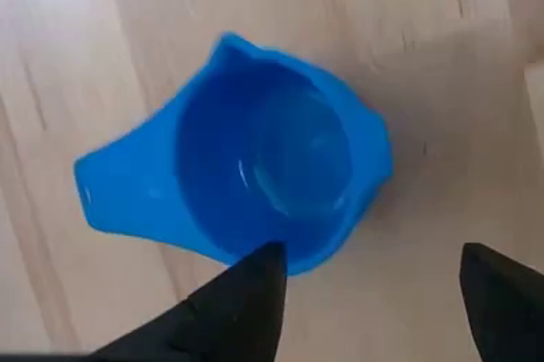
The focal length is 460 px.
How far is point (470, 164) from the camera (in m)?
0.131
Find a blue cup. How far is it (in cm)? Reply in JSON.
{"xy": [263, 169], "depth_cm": 15.0}
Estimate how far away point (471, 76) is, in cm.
12.7
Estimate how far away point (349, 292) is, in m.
0.155
